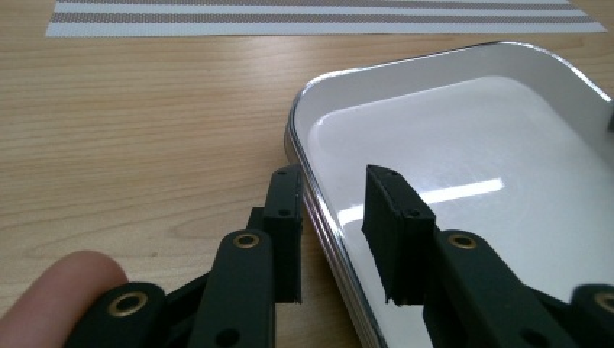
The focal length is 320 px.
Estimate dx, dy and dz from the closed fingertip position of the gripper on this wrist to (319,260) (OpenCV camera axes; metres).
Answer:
(-0.005, 0.027, 0.014)

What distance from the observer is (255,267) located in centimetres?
6.1

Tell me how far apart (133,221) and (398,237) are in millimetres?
106

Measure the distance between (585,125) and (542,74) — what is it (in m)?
0.035

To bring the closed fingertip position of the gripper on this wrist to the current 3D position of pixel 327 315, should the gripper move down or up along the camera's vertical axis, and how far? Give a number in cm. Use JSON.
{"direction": "down", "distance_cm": 4.5}

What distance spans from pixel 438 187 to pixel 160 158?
131 mm

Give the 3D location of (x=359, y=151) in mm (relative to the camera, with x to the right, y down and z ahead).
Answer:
(26, -11, 157)

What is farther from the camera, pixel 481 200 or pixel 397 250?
pixel 481 200

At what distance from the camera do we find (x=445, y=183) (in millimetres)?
151

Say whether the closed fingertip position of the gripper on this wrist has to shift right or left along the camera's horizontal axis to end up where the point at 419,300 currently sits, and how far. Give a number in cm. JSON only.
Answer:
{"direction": "right", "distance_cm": 1.8}

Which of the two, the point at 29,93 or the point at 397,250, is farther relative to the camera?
the point at 29,93

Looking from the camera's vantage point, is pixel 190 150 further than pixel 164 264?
Yes

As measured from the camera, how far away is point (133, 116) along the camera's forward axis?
0.516 ft

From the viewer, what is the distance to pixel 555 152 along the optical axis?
0.546 feet

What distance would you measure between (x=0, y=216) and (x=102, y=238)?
3.9 centimetres

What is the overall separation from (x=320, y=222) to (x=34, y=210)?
11.5 cm

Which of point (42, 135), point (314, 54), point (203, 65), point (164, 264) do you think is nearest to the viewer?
point (164, 264)

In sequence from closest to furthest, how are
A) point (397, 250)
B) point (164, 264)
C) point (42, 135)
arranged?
point (397, 250), point (164, 264), point (42, 135)

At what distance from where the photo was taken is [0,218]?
0.120 m

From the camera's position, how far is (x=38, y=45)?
0.176 m

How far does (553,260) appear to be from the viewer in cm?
12.7

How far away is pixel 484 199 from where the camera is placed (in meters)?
0.147

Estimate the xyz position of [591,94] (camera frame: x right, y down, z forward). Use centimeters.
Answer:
(14.3, -4.0, 15.7)

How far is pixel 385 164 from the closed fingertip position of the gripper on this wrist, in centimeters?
5.1

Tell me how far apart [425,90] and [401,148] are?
0.148ft

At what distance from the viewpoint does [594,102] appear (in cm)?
15.7

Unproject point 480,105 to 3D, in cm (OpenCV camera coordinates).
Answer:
(10.0, -4.0, 18.0)
